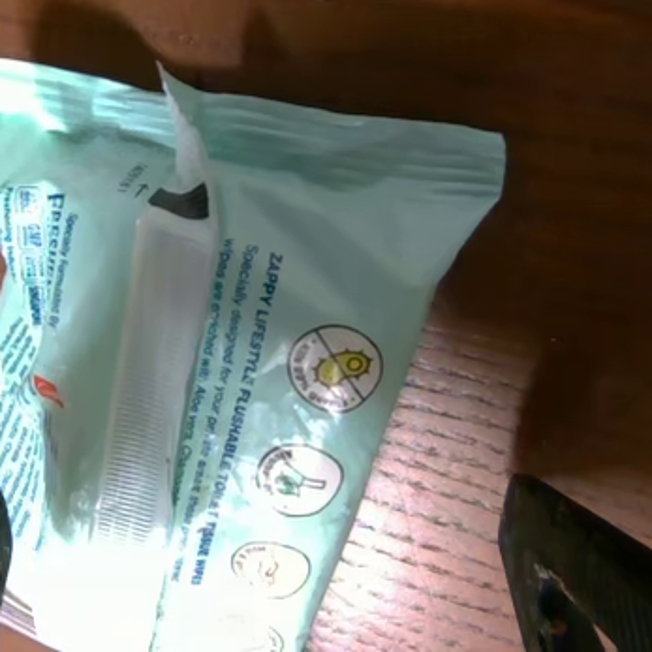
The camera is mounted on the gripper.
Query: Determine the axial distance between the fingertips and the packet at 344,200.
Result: 0.4 inches
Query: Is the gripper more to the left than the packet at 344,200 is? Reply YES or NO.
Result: YES
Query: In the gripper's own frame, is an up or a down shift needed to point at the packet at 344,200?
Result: up
